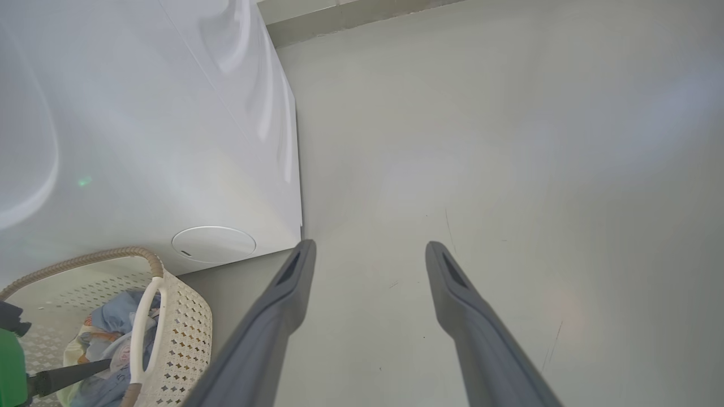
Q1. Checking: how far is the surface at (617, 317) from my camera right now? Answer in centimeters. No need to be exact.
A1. Roughly 32 cm

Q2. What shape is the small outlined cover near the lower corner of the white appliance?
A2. round, like an oval

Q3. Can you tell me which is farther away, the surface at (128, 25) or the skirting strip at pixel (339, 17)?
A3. The skirting strip at pixel (339, 17)

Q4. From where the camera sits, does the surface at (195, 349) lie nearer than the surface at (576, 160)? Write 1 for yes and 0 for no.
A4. 1

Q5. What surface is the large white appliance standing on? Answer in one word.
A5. floor

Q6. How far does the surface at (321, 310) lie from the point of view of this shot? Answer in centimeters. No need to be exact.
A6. Roughly 39 cm

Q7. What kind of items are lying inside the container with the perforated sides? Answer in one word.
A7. clothes

